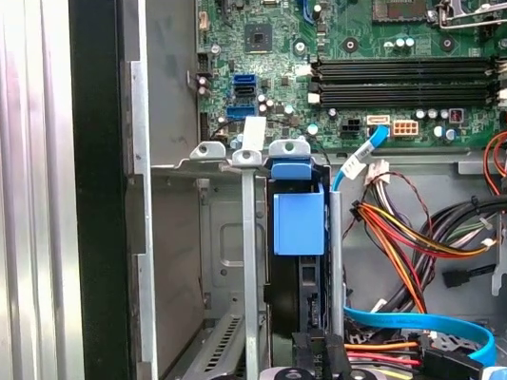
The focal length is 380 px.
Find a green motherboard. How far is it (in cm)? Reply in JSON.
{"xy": [268, 24], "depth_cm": 29.1}
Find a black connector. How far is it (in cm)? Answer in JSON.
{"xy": [458, 277], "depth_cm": 30.8}
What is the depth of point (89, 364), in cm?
14.6
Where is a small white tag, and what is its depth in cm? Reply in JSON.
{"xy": [253, 127], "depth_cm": 23.9}
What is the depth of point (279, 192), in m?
0.159
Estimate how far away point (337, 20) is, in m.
0.291
